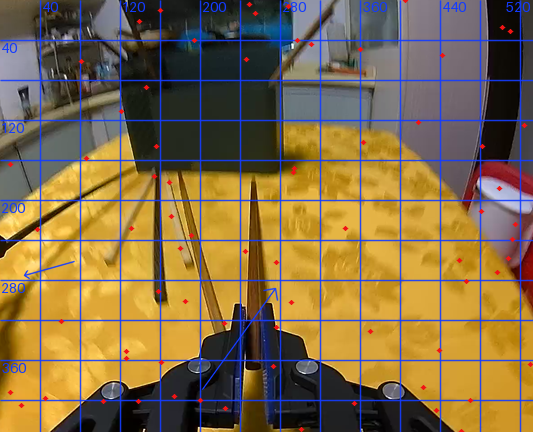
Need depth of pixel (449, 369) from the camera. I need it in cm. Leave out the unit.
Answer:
12
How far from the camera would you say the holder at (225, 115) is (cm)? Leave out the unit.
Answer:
31
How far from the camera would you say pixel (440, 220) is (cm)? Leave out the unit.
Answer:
25
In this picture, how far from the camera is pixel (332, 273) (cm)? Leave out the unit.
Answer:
19
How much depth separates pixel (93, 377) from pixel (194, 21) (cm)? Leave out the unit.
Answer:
113
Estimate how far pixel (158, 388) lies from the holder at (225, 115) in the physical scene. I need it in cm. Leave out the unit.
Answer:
30
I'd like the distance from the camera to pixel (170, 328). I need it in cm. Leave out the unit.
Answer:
15
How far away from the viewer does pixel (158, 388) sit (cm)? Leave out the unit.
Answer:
6
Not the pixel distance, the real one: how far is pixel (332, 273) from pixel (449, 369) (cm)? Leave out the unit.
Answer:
11
